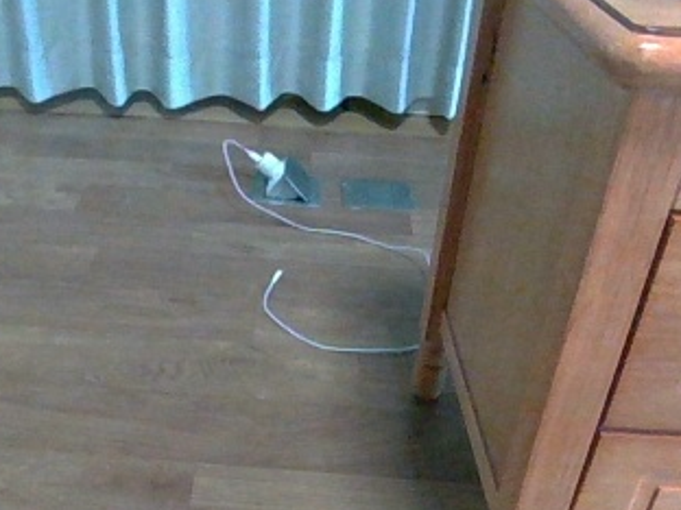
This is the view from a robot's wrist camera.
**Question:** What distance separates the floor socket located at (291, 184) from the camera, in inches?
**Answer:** The camera is 60.2 in from the floor socket located at (291, 184).

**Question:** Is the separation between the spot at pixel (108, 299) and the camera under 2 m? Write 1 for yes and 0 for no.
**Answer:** 1

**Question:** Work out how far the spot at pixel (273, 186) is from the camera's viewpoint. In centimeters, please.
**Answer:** 152.2 cm from the camera.

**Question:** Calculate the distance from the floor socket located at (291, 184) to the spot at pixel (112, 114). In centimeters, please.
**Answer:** It's about 53.2 cm.

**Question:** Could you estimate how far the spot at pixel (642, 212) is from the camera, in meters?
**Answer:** I'd say 0.485 m.

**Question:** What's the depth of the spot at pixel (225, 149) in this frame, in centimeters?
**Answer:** 170.1 cm, roughly.

